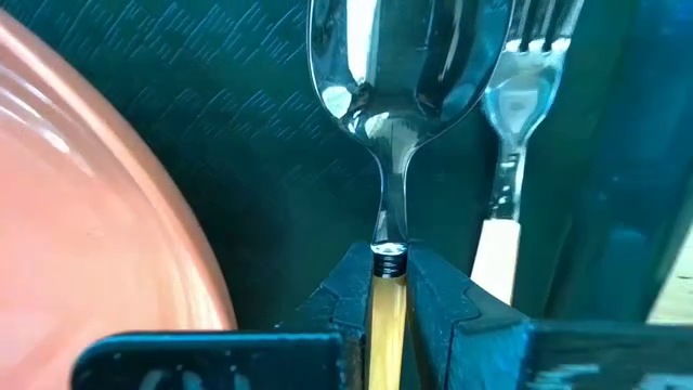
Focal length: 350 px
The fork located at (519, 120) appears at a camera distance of 10.4 centimeters.
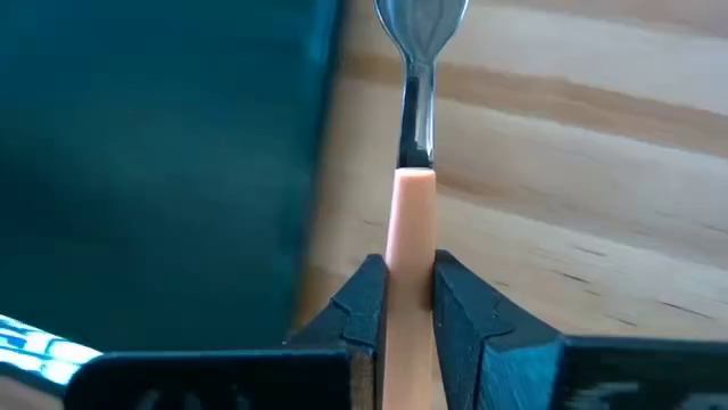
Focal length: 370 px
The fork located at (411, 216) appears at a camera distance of 9.4 centimeters.
